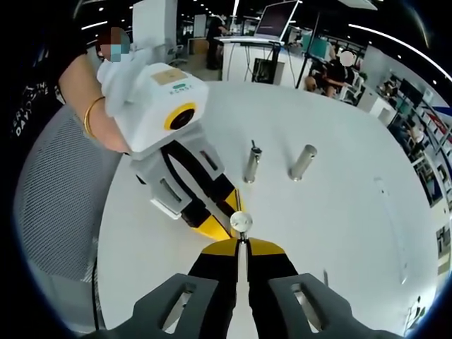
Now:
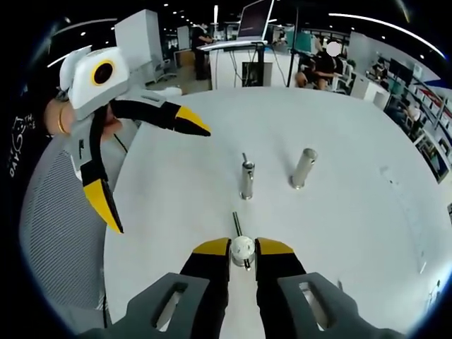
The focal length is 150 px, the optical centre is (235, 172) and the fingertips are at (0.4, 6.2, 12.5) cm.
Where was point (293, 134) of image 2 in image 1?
[296, 132]
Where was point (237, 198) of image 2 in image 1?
[240, 180]
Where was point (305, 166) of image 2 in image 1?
[305, 160]
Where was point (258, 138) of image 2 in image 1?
[264, 130]
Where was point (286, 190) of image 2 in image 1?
[285, 180]
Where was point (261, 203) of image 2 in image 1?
[261, 188]
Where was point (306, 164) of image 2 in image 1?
[306, 158]
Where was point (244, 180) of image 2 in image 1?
[250, 163]
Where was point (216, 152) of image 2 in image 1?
[225, 136]
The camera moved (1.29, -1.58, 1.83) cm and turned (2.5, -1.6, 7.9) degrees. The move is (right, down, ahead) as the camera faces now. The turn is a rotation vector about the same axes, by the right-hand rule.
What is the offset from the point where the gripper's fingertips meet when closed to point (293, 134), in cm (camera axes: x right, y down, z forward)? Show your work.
Same point in image 1: (296, 132)
Lens distortion: small
Without the rotation = (296, 132) rotated by (-2.5, 1.6, -7.9) degrees = (295, 130)
Shift in y = 130 - 134 = -4 px, too small to triangulate
Depth by eye ≈ 29.3 cm
Right of the camera ≈ 12.3 cm
Down from the camera ≈ -8.0 cm
From the fingertips = (right, down, depth) - fingertips = (12.3, -8.0, 29.3) - (0.4, 6.2, 12.5) = (11.9, -14.2, 16.8) cm
If I closed now, would that point be between the fingertips? no
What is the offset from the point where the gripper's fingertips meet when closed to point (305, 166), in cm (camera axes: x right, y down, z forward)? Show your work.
Same point in image 1: (305, 160)
Lens distortion: too large to triangulate
Depth by eye ≈ 17.5 cm
Right of the camera ≈ 8.9 cm
Down from the camera ≈ -0.7 cm
From the fingertips = (right, down, depth) - fingertips = (8.9, -0.7, 17.5) - (0.4, 6.2, 12.5) = (8.5, -6.9, 5.0) cm
If I closed now, would that point be between the fingertips? no
